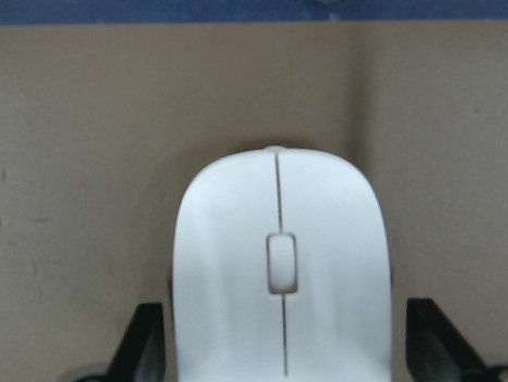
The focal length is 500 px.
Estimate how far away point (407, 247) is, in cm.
15.1
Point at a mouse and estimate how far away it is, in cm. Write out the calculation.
Position in the image: (281, 277)
Edges: (172, 272), (389, 272)
Apparent size = 389 − 172 = 217 px
Real size ≈ 5.7 cm
Distance from the camera = focal length × real size ÷ apparent size = 500 × 5.7 ÷ 217 = 13.1 cm
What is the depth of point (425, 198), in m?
0.15
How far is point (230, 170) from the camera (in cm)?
13.0
